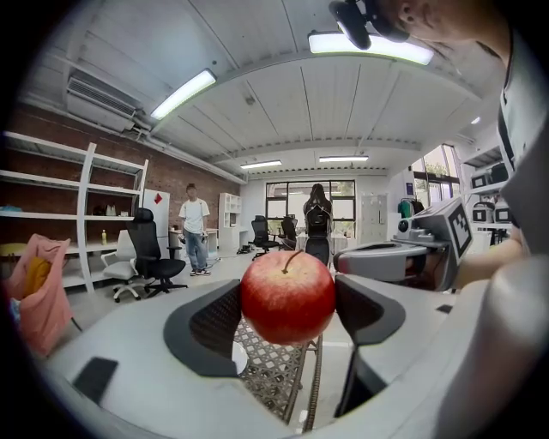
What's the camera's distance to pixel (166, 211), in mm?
1871 mm

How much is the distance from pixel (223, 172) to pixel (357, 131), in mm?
3601 mm

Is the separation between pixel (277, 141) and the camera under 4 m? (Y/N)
Y

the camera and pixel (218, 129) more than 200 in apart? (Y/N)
N

